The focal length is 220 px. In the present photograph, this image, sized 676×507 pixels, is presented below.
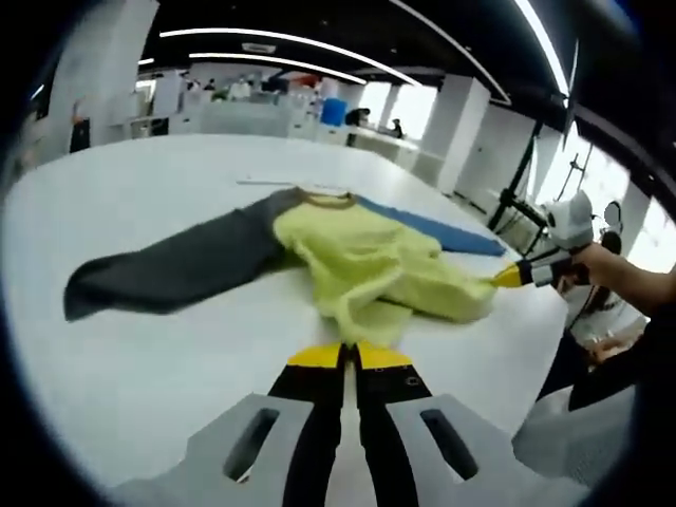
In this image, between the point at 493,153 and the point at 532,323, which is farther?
the point at 493,153

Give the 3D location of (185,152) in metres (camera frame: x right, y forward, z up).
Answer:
(-0.489, 0.500, 0.294)

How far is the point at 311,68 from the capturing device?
14.639 feet

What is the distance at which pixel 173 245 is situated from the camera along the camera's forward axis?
217mm

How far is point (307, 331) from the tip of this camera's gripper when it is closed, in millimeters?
83

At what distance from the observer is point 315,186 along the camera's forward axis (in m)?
0.48

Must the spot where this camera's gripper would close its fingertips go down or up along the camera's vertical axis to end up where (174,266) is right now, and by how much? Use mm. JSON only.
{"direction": "up", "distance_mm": 32}

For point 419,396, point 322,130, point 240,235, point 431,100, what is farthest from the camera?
point 431,100

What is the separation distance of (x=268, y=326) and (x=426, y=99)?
18.789ft

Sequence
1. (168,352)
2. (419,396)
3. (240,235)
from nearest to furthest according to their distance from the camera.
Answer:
(419,396) → (168,352) → (240,235)

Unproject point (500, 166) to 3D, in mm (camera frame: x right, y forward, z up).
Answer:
(3035, 3477, 1658)

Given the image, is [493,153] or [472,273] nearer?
[472,273]

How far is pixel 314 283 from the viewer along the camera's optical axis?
24.8cm

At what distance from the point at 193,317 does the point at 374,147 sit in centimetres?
314.8

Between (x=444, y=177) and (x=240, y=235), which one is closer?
(x=240, y=235)

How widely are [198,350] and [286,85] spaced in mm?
6380

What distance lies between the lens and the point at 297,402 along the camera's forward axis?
0.06m

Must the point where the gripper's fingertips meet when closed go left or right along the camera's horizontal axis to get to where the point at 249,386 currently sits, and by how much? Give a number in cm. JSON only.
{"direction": "left", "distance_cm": 7.4}

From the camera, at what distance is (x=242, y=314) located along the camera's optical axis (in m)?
0.19

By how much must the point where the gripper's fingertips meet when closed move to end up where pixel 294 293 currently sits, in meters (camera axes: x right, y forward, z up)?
(-0.053, 0.105, 0.005)

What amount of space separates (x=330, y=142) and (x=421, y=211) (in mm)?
2103

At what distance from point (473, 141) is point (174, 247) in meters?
4.77

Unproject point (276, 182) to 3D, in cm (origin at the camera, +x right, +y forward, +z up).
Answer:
(-15.3, 45.2, 14.6)

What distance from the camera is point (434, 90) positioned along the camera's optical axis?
395.5cm

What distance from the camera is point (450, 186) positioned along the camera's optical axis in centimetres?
397.7

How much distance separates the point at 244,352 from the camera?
0.16 meters

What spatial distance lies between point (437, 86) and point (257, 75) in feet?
14.64
